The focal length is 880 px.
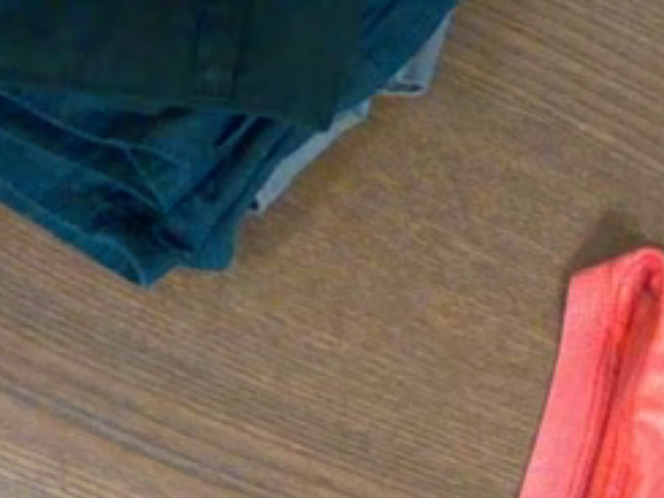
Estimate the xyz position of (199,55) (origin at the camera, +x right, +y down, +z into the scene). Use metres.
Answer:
(-0.034, -0.053, 0.264)

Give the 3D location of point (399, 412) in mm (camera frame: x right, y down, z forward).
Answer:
(23, 56, 303)

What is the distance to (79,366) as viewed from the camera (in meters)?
0.317

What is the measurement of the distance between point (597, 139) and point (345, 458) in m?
0.146

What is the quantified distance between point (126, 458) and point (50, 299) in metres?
0.059

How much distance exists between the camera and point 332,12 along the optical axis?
0.868 ft

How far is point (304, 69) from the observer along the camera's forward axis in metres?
0.263

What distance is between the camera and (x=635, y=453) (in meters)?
0.283

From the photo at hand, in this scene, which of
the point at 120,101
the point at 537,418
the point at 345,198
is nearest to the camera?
the point at 120,101

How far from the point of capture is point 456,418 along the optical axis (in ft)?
0.986

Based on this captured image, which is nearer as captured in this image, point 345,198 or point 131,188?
point 131,188

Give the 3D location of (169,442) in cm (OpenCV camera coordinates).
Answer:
(-5.2, 6.5, 30.9)

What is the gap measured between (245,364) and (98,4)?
11.9 centimetres

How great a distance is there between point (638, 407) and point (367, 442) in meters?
0.094

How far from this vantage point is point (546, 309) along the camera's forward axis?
306mm

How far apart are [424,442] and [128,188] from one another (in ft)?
0.409

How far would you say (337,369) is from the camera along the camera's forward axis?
308mm

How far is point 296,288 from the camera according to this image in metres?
0.315

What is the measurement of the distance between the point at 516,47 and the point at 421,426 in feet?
0.471

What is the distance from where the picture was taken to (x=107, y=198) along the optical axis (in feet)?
0.995

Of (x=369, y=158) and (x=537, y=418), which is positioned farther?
(x=369, y=158)

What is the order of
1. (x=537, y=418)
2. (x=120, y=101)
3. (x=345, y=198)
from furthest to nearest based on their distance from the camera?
(x=345, y=198), (x=537, y=418), (x=120, y=101)
